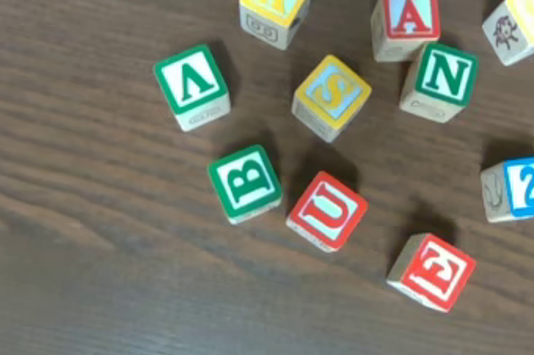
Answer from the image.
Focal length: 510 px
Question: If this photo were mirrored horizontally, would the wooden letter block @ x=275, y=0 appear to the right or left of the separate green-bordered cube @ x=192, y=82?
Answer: Left.

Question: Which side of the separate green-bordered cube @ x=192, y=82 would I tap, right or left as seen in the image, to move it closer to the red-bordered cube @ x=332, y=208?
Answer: Left.

